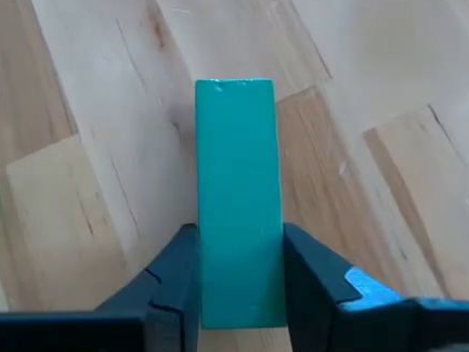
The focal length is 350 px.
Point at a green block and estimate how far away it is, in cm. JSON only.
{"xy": [242, 223], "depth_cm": 9.7}
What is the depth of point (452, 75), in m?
0.117
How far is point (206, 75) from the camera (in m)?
0.124
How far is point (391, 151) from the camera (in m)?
0.115
